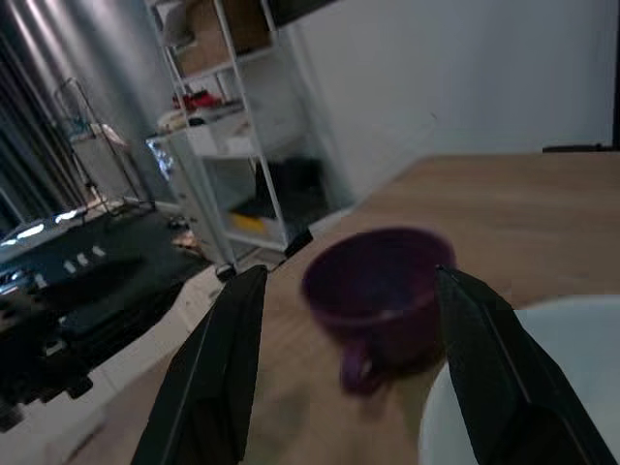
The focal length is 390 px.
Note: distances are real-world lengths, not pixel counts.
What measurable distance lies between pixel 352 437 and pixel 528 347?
159 millimetres

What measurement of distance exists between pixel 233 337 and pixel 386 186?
45.7 cm

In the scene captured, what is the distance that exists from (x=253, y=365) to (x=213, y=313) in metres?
0.017

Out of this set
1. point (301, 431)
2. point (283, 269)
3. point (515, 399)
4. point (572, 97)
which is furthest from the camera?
point (572, 97)

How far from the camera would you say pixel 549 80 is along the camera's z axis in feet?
2.950

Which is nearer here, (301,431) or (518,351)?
(518,351)

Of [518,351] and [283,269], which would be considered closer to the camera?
[518,351]

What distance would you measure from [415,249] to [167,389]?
0.762 ft

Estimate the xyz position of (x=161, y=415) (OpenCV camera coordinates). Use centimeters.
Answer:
(-2.4, 3.0, 6.3)

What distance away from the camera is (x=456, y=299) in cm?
9.1

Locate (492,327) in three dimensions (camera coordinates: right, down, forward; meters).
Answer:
(0.035, 0.020, 0.076)

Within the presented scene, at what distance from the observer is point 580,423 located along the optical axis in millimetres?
62

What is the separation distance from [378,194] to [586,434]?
1.460 ft

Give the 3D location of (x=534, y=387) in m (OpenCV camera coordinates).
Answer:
(0.038, 0.027, 0.066)

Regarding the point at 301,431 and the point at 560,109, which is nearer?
the point at 301,431

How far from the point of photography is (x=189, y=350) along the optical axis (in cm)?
7.1

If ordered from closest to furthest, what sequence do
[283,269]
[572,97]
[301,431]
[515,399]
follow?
[515,399] < [301,431] < [283,269] < [572,97]

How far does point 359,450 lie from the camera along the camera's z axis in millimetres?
195

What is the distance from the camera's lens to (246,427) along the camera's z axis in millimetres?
79

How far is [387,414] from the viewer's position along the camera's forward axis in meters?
0.209

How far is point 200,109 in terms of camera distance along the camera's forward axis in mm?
1621

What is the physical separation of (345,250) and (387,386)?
9.6 centimetres

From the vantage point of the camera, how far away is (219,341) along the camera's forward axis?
0.239ft
